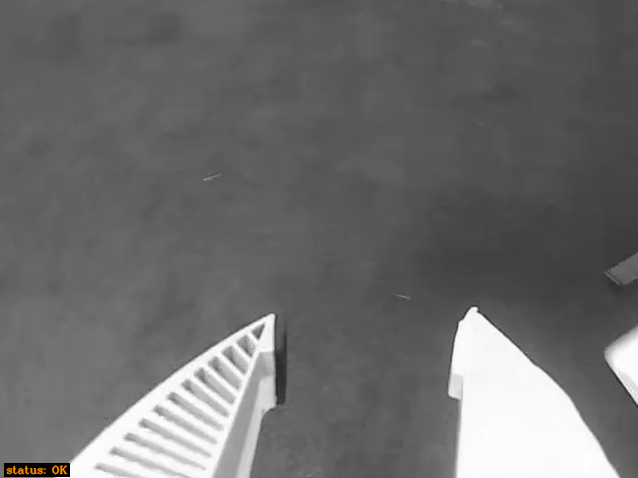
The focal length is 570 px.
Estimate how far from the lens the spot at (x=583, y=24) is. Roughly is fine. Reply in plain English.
I'd say 19cm.
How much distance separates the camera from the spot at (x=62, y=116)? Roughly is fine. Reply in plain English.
It's roughly 20cm from the lens.
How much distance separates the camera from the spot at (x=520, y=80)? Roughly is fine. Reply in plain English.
Looks like 19cm.
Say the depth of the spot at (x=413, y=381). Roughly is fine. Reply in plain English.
It's roughly 19cm from the lens.
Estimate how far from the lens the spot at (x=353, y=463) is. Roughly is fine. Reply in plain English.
Close to 19cm.
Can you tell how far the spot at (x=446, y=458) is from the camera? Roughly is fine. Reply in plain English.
Roughly 19cm from the viewpoint.
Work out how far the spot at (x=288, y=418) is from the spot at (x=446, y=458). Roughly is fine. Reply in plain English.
I'd say 5cm.
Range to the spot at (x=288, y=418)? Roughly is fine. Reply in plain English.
19cm from the camera.
